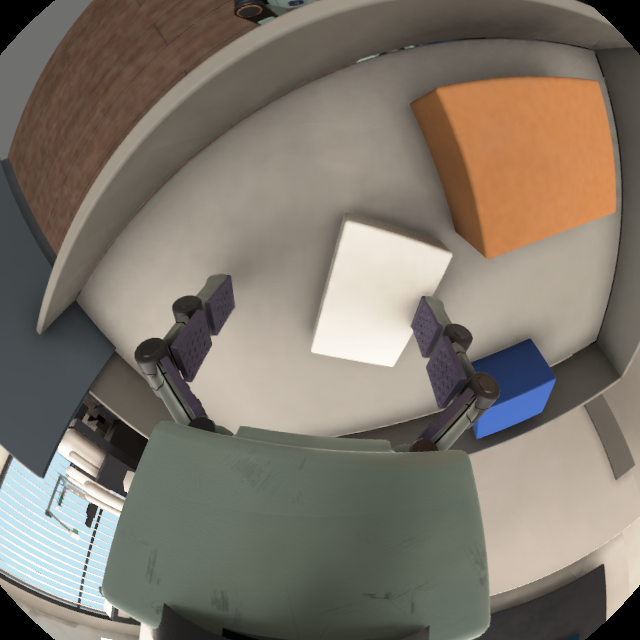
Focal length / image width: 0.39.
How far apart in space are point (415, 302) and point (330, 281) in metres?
0.050

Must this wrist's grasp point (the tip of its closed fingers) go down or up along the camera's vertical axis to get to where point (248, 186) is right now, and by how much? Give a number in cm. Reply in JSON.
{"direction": "up", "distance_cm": 6.1}

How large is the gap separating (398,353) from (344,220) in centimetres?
9.3

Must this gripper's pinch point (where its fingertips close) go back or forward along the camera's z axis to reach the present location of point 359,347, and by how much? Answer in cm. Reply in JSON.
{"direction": "forward", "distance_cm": 2.0}

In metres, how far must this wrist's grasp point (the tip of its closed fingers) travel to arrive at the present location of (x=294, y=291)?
0.029

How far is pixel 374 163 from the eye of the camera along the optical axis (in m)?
0.109

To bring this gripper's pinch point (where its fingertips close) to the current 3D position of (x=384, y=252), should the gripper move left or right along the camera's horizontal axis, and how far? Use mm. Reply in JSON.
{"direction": "right", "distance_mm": 29}

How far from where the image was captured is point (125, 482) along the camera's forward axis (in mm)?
702

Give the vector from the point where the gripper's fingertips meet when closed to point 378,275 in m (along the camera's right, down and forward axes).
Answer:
(0.028, -0.012, -0.012)

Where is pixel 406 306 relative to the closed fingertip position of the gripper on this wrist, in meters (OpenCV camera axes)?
(0.047, 0.004, -0.002)

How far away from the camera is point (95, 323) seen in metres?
0.195

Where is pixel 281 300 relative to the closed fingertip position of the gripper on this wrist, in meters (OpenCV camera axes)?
(-0.028, -0.002, 0.025)

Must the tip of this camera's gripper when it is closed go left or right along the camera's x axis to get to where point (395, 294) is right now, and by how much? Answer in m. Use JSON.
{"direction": "right", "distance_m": 0.039}

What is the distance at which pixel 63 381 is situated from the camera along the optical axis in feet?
0.467

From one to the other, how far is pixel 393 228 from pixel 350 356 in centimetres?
8.6

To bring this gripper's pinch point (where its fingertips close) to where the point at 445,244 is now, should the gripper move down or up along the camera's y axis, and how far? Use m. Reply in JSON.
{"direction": "up", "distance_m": 0.034}

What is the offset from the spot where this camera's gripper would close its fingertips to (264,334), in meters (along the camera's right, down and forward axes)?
(-0.045, 0.022, 0.045)

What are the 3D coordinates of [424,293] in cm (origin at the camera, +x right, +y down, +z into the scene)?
(5.8, -1.5, 13.1)

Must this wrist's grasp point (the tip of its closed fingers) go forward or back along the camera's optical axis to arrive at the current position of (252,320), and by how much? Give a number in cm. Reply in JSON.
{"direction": "forward", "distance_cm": 3.7}

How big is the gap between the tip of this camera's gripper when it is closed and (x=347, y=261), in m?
0.027
